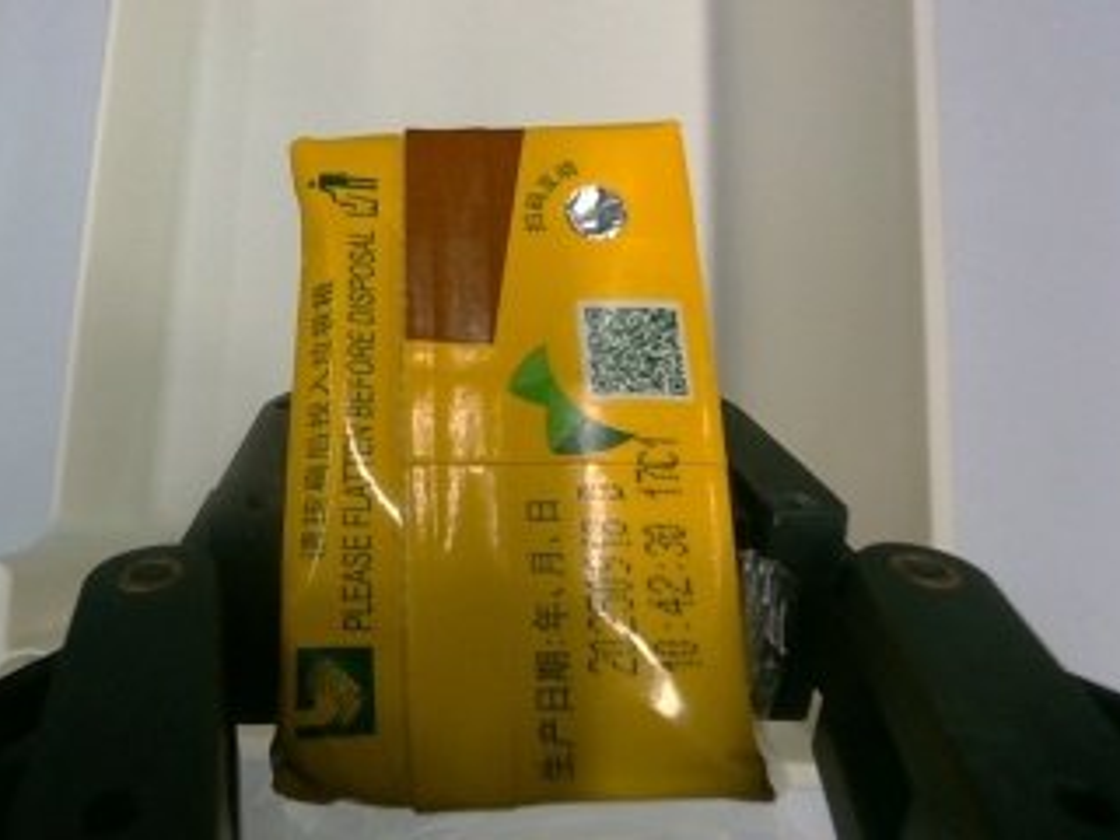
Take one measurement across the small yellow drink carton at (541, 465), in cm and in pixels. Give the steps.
True span ~ 4.4 cm
Edges: (289, 476), (726, 457)
Apparent span = sqrt((726 - 289)**2 + (476 - 457)**2) = 437 px
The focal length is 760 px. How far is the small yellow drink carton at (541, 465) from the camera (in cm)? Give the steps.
Distance from the camera = focal length * true span / apparent span = 760 * 4.4 / 437 = 7.7 cm
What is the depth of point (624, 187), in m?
0.083
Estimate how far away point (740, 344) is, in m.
0.229
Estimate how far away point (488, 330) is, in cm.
7.9
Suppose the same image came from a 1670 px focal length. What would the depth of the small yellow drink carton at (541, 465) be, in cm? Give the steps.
Distance from the camera = focal length * true span / apparent span = 1670 * 4.4 / 437 = 16.8 cm
